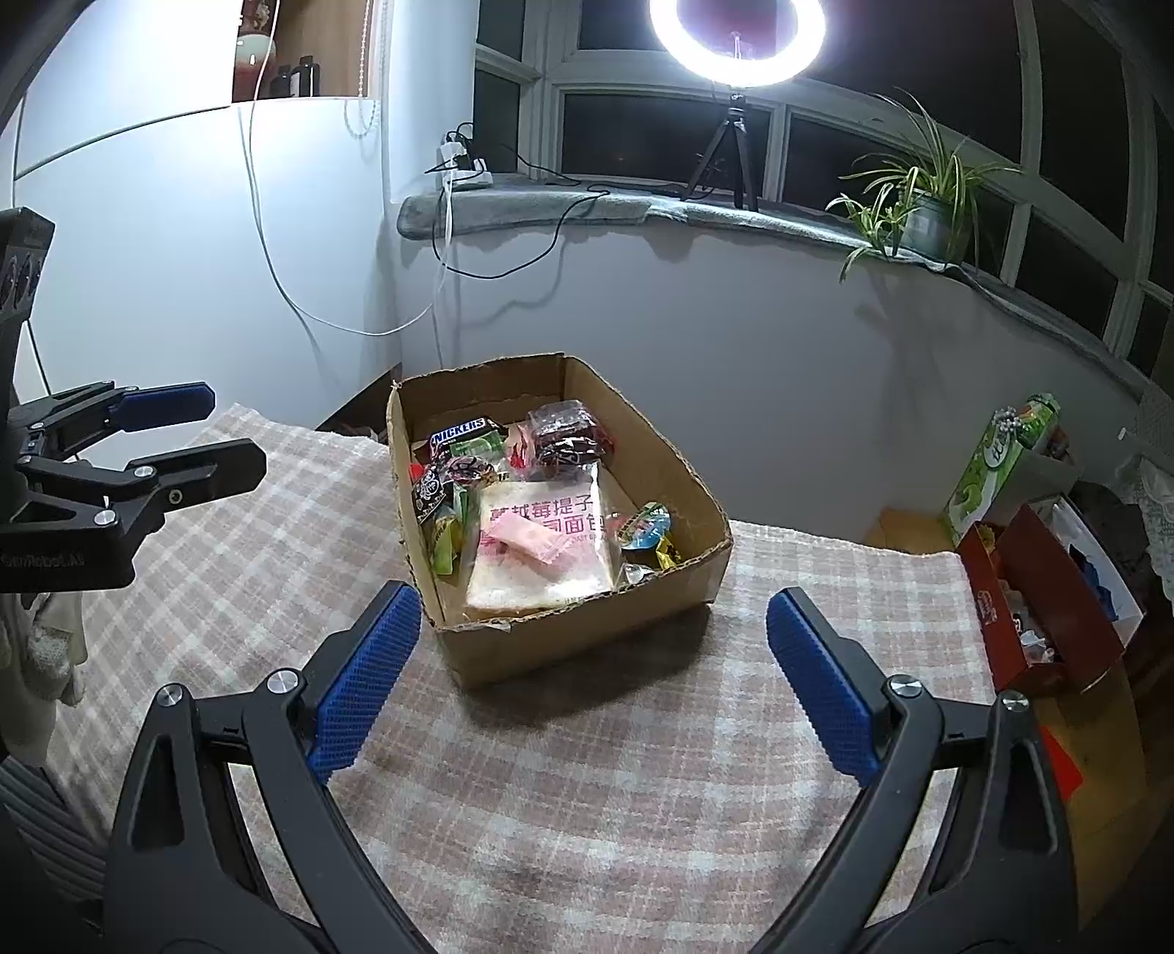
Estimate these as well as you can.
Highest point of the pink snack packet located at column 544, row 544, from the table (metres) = 0.05
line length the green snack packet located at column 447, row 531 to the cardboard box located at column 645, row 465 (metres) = 0.15
